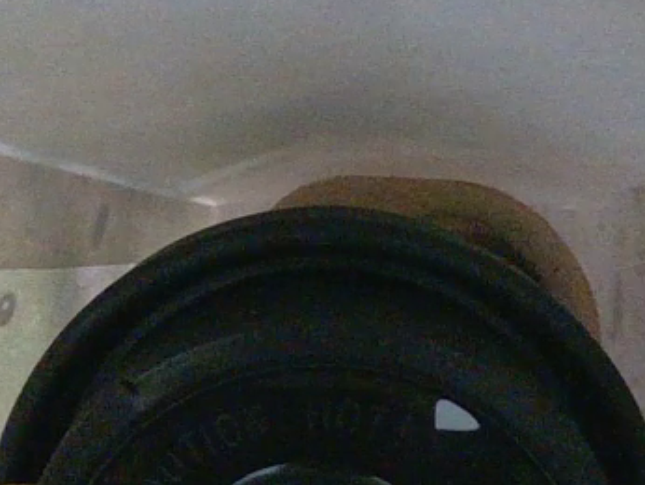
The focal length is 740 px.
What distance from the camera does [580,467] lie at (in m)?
0.073

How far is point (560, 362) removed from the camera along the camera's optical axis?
0.285 ft

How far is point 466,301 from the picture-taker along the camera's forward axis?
0.279ft

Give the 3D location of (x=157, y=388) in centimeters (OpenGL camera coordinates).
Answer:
(-1.6, -1.4, -7.2)

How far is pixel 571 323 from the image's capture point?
0.085m

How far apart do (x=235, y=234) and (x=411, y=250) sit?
0.020m

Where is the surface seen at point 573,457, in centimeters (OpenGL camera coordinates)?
(2.5, -2.2, -7.3)

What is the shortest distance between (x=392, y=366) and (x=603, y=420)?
3.2 cm

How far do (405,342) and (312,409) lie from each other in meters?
0.011

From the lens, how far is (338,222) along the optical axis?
0.084 m

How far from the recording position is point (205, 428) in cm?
7.2

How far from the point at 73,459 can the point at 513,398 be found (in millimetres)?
45

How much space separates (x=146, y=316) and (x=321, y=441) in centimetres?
2.8

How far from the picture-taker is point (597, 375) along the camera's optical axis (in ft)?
0.281

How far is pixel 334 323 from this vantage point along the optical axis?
7.3 centimetres

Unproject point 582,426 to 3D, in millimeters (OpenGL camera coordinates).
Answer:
(32, -22, -89)

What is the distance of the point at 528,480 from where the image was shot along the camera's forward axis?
0.236 feet
